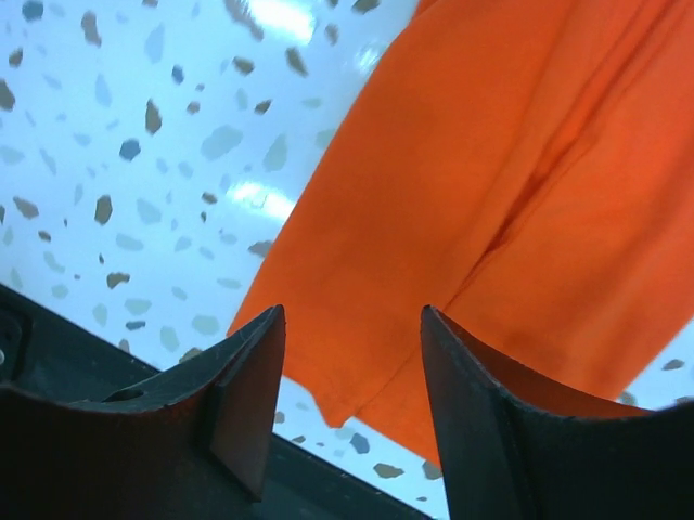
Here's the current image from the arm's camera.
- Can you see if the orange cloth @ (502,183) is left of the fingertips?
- no
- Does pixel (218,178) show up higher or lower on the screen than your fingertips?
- In the picture, pixel (218,178) appears higher than the fingertips.
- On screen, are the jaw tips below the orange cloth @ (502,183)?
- Yes.
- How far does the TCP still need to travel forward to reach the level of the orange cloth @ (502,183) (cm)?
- Something like 9.2cm.
